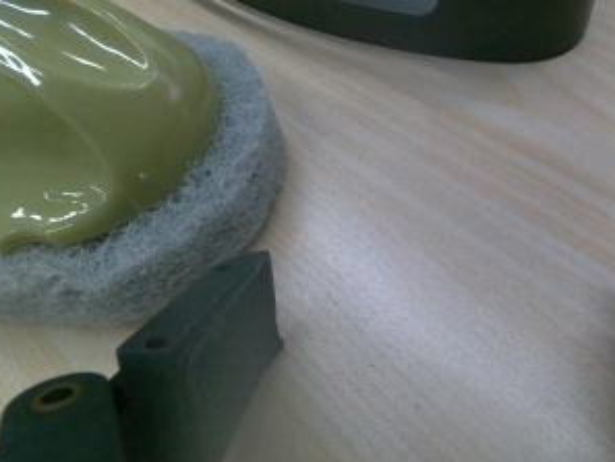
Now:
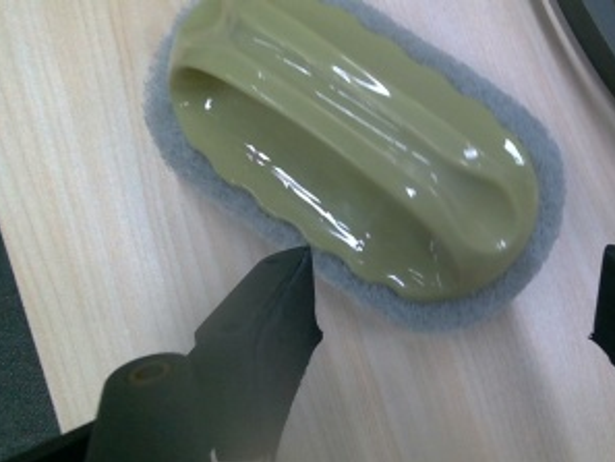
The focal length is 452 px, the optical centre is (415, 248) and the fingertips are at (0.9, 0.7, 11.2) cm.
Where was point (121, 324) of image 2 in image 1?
out of view
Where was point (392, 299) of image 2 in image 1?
[47, 256]
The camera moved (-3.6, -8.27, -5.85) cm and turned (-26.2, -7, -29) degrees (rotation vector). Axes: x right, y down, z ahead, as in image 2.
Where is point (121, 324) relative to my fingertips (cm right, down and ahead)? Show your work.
Same point in image 1: out of view, so can't triangulate
Depth ≈ 15.6 cm
Right of the camera ≈ -10.3 cm
Down from the camera ≈ 2.7 cm
From the fingertips = (right, down, depth) - fingertips = (-10.3, 2.7, 15.6) - (0.9, 0.7, 11.2) = (-11.2, 2.0, 4.4) cm
Would closing now pinch that exact spot? no
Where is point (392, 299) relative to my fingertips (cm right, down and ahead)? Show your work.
Same point in image 1: (47, 256)
Lens distortion: small
With the camera's turn undone = (47, 256) rotated by (26.2, 7, 29) degrees = (168, -143)
Parallax in y = -143 - 299 = -442 px
Pixels from centre = -143 - 248 = -391 px
Depth = (focal length × move down - pixels from centre × move ahead) / parallax = (452 × (-8.27) - (-391) × (-5.85)) / (-442) = (-3738.04 - 2287.35) / (-442) = -6025.39 / (-442) = 13.6 cm
Right of the camera = (x - centre x) × depth / focal length = (392 - 415) × 13.6 / 452 = -0.7 cm
Down from the camera = (y - centre y) × depth / focal length = (299 - 248) × 13.6 / 452 = 1.5 cm
From the fingertips = (right, down, depth) - fingertips = (-0.7, 1.5, 13.6) - (0.9, 0.7, 11.2) = (-1.6, 0.8, 2.4) cm
Would closing now pinch that exact spot? no
